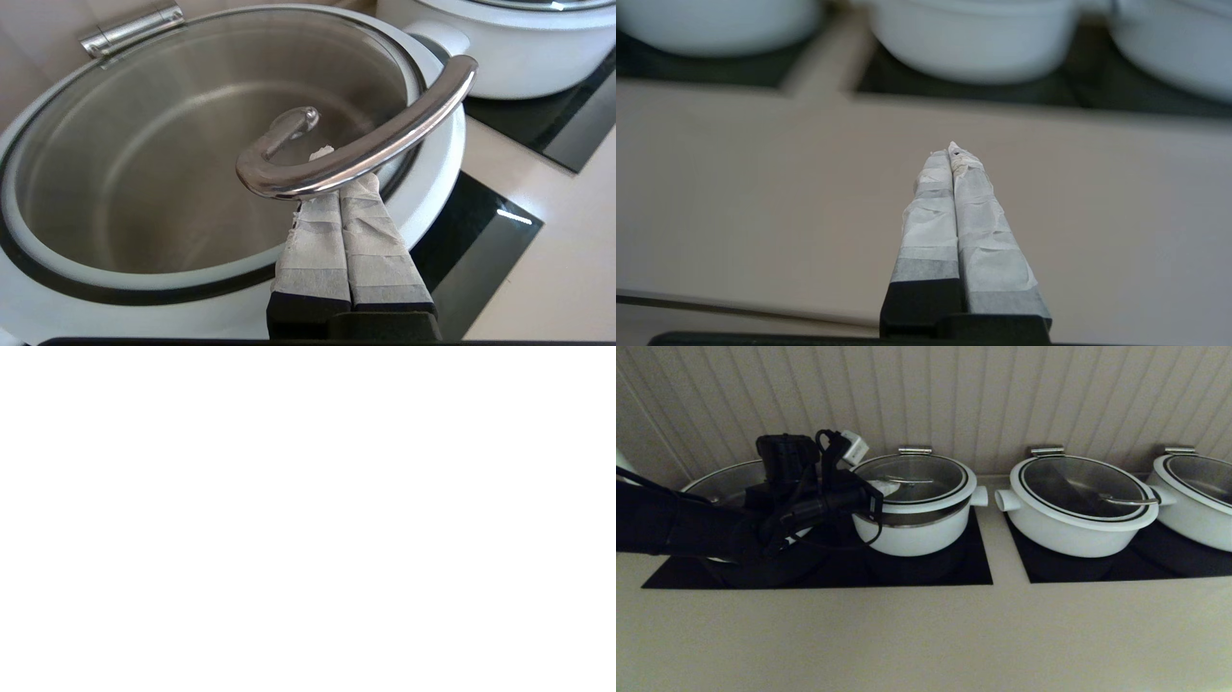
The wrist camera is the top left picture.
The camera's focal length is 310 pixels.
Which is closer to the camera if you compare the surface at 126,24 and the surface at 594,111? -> The surface at 126,24 is closest.
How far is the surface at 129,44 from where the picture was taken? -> 34.7 cm, roughly.
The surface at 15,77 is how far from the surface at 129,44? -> About 11.8 cm, straight-line.
